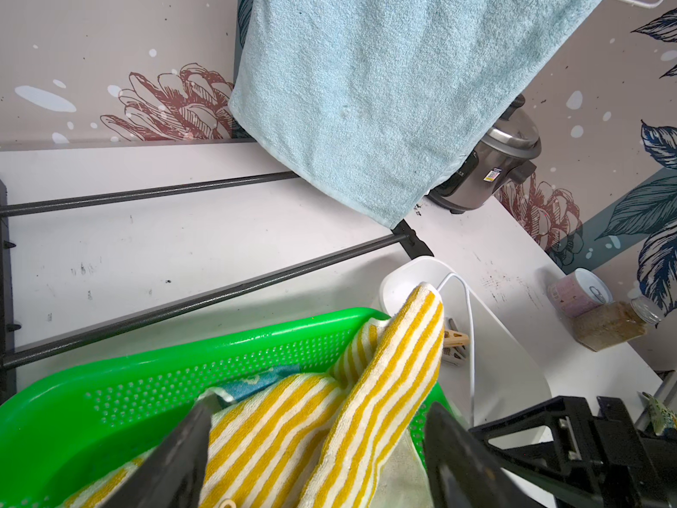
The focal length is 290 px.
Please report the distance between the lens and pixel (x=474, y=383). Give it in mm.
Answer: 452 mm
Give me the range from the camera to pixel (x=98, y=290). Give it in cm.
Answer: 32.9 cm
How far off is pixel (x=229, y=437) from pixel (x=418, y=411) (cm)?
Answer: 19.3 cm
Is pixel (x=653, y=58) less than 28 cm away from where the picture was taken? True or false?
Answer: false
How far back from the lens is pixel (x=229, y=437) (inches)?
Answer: 9.6 in
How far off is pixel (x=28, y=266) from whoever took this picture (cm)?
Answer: 31.4 cm
